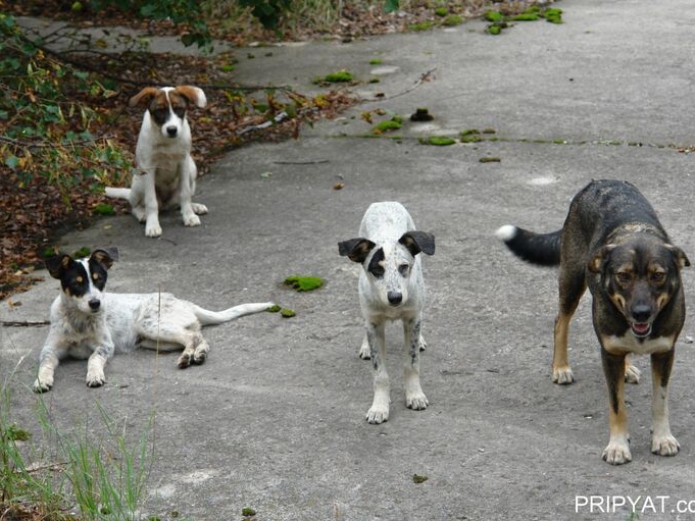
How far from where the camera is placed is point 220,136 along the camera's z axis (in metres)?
11.4

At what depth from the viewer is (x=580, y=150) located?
10.1 m

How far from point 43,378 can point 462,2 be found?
10.4 m

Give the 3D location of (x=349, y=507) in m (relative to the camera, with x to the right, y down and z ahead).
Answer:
(0.01, 1.16, 5.01)

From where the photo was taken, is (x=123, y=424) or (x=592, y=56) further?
(x=592, y=56)

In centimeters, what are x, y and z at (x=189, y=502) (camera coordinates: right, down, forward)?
(-76, 116, 512)

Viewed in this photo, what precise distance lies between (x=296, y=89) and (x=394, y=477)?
7.78 m

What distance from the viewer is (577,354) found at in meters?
6.50

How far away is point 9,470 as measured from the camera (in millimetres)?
4851

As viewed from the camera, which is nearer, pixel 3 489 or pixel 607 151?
pixel 3 489

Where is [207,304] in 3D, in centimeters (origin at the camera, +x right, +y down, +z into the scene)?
(-99, 31, 760)

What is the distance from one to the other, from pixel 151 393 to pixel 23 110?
442 cm

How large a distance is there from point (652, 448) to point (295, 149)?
20.5 feet

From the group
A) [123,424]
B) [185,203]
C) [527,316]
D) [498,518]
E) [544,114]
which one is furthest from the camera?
[544,114]

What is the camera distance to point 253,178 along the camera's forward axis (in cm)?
1018

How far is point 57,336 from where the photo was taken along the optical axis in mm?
6802

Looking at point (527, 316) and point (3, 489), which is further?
point (527, 316)

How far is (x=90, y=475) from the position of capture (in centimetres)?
486

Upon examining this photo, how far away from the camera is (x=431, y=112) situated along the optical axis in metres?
11.4

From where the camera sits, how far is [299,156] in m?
10.6

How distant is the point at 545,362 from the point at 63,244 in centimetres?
440

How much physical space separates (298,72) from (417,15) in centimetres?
285

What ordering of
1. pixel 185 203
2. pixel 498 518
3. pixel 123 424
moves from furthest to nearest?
1. pixel 185 203
2. pixel 123 424
3. pixel 498 518
